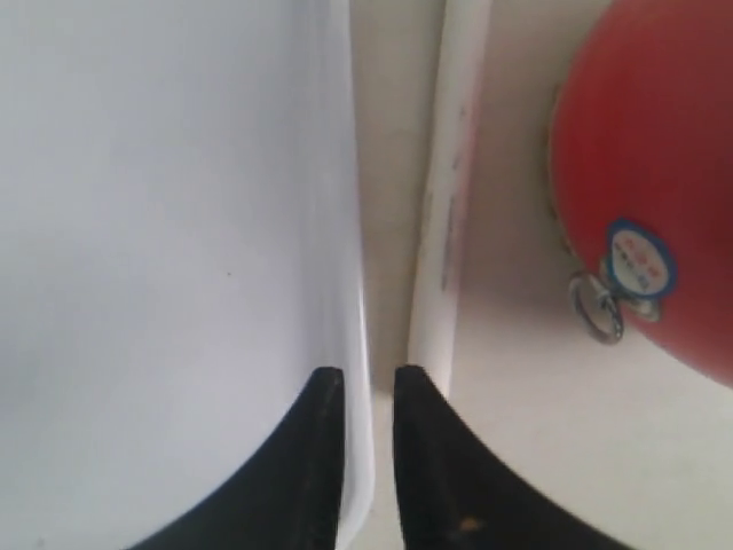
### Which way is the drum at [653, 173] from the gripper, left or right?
right

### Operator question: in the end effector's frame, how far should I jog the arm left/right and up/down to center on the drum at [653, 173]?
0.058m to the right and 0.048m up

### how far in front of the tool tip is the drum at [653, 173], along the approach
~0.014m

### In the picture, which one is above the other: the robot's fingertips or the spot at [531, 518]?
the robot's fingertips

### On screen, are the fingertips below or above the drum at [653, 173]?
below

